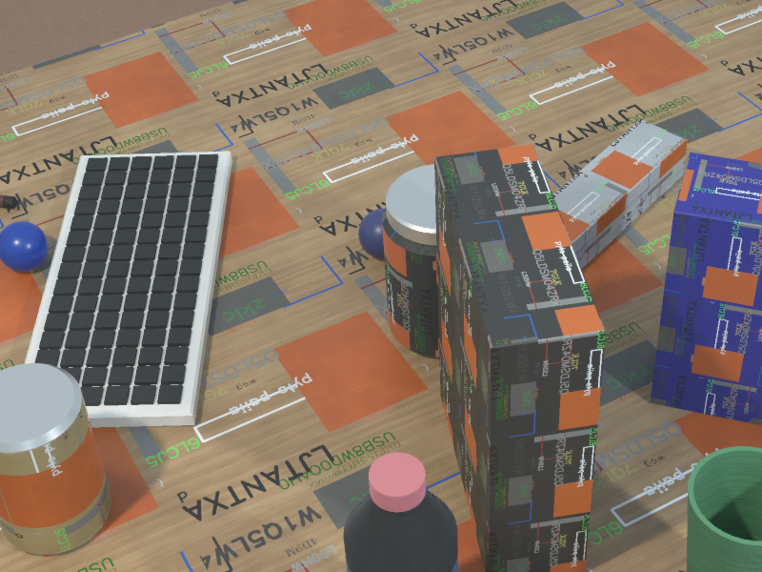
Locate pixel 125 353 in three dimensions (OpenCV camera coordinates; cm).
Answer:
(-18.6, 4.9, 102.6)

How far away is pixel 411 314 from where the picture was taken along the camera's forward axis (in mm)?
1003

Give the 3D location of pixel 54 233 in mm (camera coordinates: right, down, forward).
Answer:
(-268, -43, 1155)

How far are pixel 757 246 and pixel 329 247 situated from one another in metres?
0.377

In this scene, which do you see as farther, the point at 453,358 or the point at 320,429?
the point at 320,429

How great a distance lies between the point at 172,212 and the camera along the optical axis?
45.02 inches

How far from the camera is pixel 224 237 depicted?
44.90 inches

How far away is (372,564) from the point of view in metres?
0.756

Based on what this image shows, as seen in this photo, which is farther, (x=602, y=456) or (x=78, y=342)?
(x=78, y=342)

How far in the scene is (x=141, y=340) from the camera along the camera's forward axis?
3.407 feet

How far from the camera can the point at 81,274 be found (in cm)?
109.6

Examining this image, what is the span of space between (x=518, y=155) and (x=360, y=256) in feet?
0.941

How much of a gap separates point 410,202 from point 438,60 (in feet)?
1.237

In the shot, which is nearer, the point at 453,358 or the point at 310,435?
the point at 453,358

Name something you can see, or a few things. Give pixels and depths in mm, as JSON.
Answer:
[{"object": "keyboard", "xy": [135, 284], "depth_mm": 1079}, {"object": "box", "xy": [516, 359], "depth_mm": 745}]

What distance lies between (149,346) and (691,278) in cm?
39.5

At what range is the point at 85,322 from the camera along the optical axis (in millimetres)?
1051

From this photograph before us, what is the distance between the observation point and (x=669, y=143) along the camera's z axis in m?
1.141
